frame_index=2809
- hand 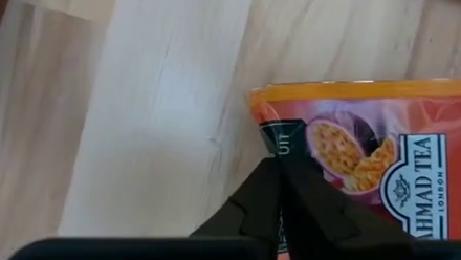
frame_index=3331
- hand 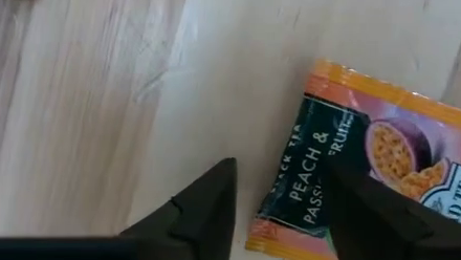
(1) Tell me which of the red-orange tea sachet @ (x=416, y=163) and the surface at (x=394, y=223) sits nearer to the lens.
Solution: surface at (x=394, y=223)
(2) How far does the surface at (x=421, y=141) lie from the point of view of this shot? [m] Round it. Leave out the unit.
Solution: 0.11
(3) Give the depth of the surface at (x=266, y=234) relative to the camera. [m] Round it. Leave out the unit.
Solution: 0.11
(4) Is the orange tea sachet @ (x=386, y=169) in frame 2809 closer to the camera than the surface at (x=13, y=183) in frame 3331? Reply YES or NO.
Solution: YES.
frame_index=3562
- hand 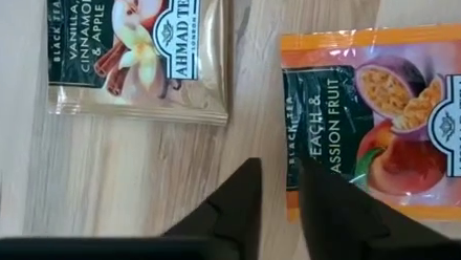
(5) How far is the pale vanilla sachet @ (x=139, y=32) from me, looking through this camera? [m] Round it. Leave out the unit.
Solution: 0.13
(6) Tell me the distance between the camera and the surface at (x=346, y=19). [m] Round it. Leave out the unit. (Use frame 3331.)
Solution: 0.10
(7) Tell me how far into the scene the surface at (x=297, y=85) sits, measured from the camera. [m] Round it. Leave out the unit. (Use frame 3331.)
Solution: 0.11
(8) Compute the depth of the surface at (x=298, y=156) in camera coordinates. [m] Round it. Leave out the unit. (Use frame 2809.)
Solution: 0.09
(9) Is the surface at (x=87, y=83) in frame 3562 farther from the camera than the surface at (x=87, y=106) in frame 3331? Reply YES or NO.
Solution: YES.
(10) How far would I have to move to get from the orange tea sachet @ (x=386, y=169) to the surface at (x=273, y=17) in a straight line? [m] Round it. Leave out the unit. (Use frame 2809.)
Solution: 0.05
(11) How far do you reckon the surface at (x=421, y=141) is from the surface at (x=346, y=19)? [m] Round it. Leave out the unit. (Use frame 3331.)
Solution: 0.05
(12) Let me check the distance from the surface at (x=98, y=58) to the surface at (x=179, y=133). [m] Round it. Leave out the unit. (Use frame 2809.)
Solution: 0.03
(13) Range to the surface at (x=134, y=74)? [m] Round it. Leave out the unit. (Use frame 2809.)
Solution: 0.10
